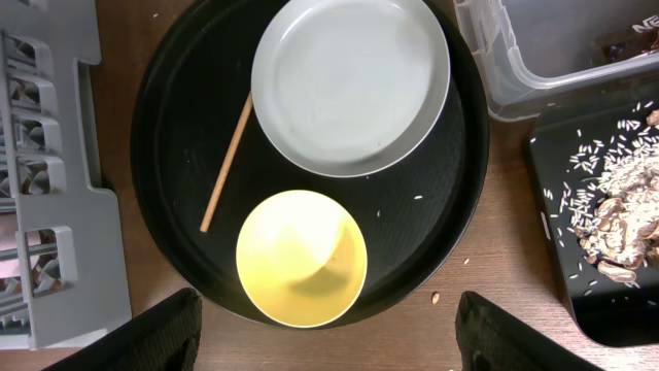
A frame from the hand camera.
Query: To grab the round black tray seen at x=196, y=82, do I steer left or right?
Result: left
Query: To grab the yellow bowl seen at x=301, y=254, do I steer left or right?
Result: left
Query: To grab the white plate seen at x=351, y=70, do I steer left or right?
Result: right
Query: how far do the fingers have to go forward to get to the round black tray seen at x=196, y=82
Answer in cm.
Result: 30.7
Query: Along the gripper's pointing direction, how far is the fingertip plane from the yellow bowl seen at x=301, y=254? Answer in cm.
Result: 20.0
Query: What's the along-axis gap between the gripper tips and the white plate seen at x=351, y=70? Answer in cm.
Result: 26.9
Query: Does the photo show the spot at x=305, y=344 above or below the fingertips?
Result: below
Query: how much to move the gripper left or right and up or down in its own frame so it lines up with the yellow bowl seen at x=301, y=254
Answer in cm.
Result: left: 2.6, down: 12.8
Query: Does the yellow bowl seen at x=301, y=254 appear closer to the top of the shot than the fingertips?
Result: yes
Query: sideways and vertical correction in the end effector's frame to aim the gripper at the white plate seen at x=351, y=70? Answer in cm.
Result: right: 2.2, up: 3.7
